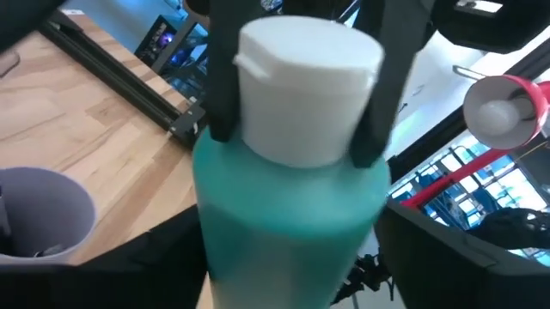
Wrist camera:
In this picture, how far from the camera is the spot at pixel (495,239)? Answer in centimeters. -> 52.9 cm
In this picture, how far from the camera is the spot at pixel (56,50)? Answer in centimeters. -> 51.1 cm
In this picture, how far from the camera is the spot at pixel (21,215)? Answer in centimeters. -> 22.0 cm
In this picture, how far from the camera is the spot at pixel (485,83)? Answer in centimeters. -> 45.0 cm
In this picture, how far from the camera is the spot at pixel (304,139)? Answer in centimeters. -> 5.5 cm
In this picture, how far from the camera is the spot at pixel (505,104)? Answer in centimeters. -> 43.4 cm
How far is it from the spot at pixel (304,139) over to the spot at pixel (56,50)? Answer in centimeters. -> 64.6 cm
